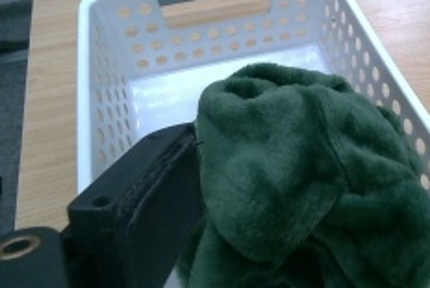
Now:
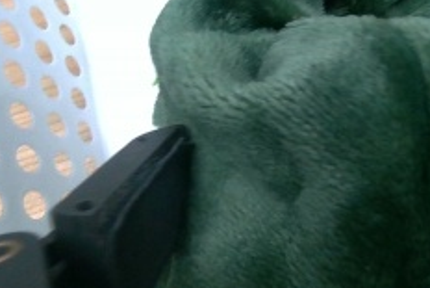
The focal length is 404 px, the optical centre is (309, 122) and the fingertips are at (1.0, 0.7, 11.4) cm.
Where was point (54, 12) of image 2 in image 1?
[123, 110]
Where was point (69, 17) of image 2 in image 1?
[128, 116]
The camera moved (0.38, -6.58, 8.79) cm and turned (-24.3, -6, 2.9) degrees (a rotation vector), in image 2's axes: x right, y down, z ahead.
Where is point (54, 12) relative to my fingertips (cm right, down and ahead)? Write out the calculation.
Match in image 1: (123, 110)
Lens distortion: small
Without the rotation = (123, 110) rotated by (24.3, 6, -2.9) degrees = (151, -61)
Disparity in x = 151 − 54 = 97 px
Pixels from centre = 151 − 309 = -158 px
Depth = (focal length × move right − pixels from centre × move ahead) ÷ disparity = (404 × 0.38 − (-158) × 8.79) ÷ 97 = (153.52 − (-1388.82)) ÷ 97 = 1542.34 ÷ 97 = 15.9 cm
Right of the camera ≈ -10.2 cm
Down from the camera ≈ -4.4 cm
From the fingertips = (right, down, depth) − fingertips = (-10.2, -4.4, 15.9) − (1.0, 0.7, 11.4) = (-11.2, -5.1, 4.5) cm
If I closed now, would that point be between the fingertips? no
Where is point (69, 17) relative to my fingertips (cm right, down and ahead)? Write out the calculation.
Match in image 1: (128, 116)
Lens distortion: small
Without the rotation = (128, 116) rotated by (24.3, 6, -2.9) degrees = (158, -54)
Disparity in x = 158 − 69 = 89 px
Pixels from centre = 158 − 309 = -151 px
Depth = (focal length × move right − pixels from centre × move ahead) ÷ disparity = (404 × 0.38 − (-151) × 8.79) ÷ 89 = (153.52 − (-1327.29)) ÷ 89 = 1480.81 ÷ 89 = 16.6 cm
Right of the camera ≈ -10.0 cm
Down from the camera ≈ -4.4 cm
From the fingertips = (right, down, depth) − fingertips = (-10.0, -4.4, 16.6) − (1.0, 0.7, 11.4) = (-11.0, -5.1, 5.2) cm
If I closed now, would that point be between the fingertips? no
